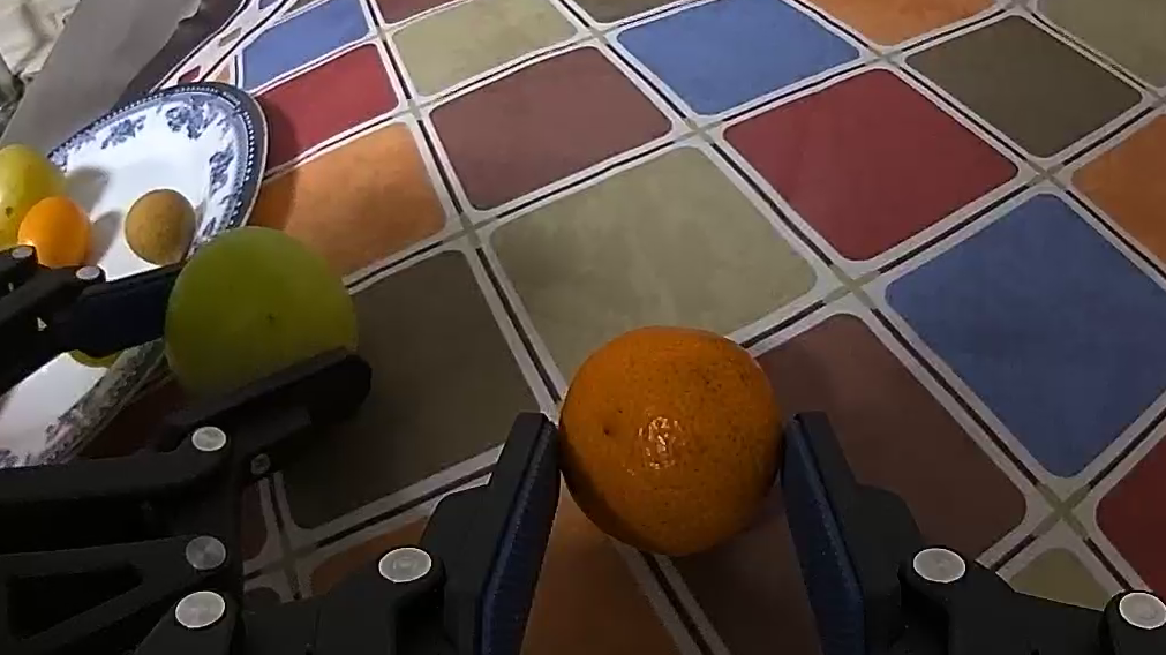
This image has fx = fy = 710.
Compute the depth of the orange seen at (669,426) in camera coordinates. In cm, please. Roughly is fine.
11 cm
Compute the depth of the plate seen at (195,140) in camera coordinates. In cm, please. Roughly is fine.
25 cm
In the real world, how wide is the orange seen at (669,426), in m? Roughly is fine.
0.04 m
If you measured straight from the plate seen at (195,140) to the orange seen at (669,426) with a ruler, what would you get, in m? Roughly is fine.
0.25 m
